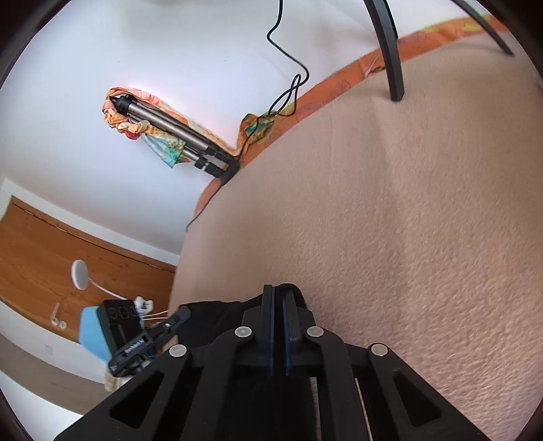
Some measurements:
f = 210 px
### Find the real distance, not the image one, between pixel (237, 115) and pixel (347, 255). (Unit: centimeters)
About 35.1 centimeters, straight-line.

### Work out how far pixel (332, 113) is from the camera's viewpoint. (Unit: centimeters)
19.9 centimeters or so.

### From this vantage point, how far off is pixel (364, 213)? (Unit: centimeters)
Around 12.5 centimeters.

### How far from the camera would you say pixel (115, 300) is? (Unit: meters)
Roughly 0.257 meters from the viewpoint.

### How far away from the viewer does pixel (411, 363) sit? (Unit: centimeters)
6.7 centimeters, roughly.

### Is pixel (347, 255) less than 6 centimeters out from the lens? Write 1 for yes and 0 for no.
0

